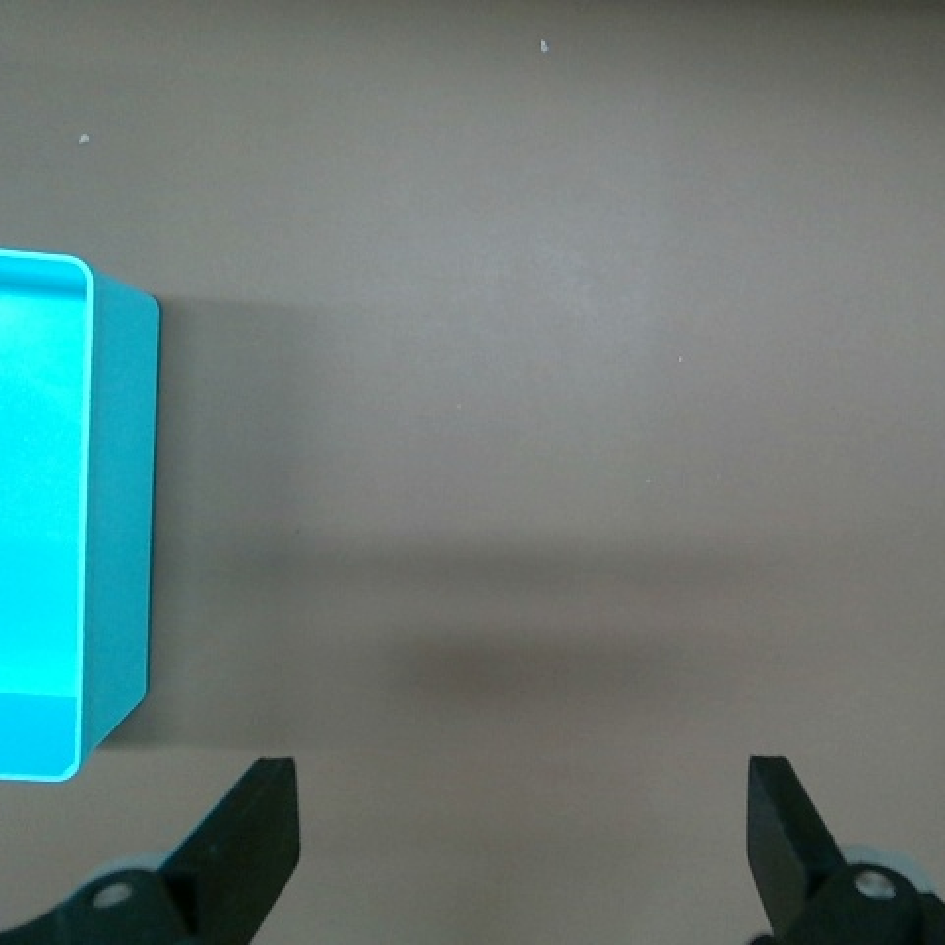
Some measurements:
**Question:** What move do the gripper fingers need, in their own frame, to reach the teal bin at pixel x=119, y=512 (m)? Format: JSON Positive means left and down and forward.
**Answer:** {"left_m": 0.288, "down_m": -0.012, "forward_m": 0.334}

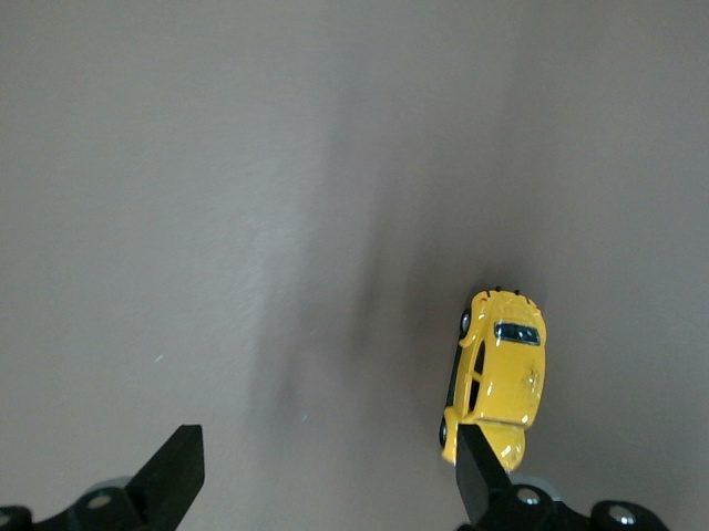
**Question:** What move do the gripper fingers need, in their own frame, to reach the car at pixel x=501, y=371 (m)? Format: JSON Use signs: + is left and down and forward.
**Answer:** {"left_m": -0.088, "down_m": -0.002, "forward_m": 0.068}

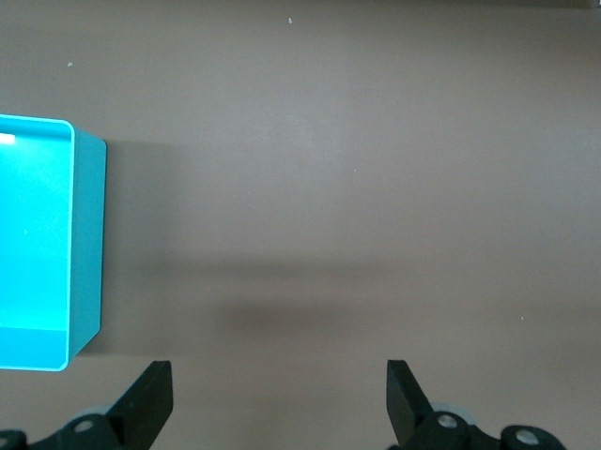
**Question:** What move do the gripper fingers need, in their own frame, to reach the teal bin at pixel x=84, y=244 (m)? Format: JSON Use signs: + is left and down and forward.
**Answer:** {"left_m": 0.286, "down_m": -0.013, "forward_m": 0.326}

